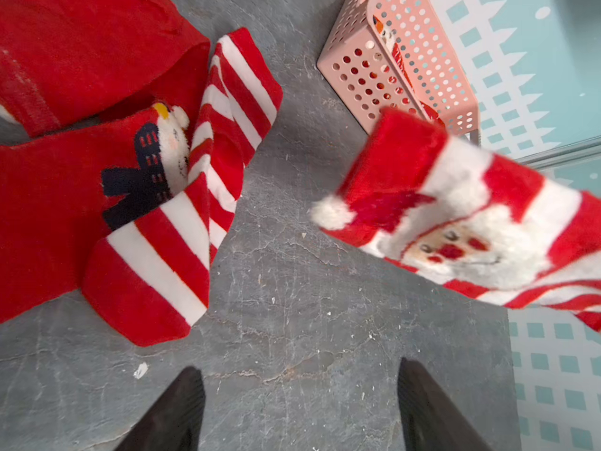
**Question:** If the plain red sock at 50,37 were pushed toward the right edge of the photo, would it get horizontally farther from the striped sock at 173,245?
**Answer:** no

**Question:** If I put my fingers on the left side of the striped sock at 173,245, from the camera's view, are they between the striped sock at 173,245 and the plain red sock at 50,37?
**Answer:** yes

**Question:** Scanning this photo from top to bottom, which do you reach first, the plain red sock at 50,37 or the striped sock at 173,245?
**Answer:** the plain red sock

